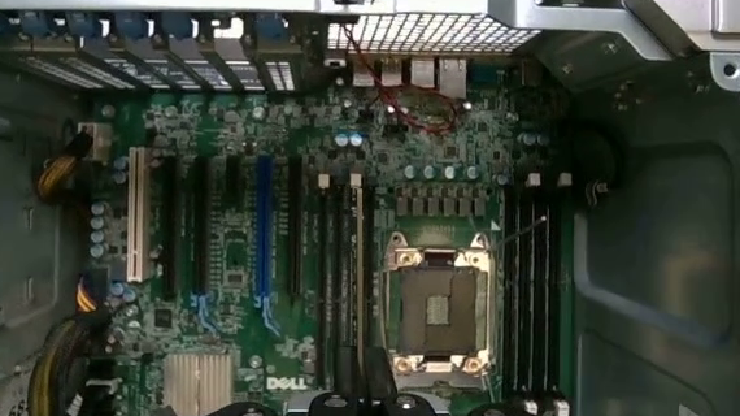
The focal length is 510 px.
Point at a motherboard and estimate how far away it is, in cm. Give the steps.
Position in the image: (270, 233)
Edge pixels: (86, 274), (563, 234)
Span in pixels = √((563 - 86)² + (274 - 234)²) = 479 px
Actual span ≈ 31.7 cm
Distance = focal length · actual span / span in pixels = 510 · 31.7 / 479 = 33.8 cm
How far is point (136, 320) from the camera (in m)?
0.342
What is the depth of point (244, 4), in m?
0.192
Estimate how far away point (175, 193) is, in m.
0.338
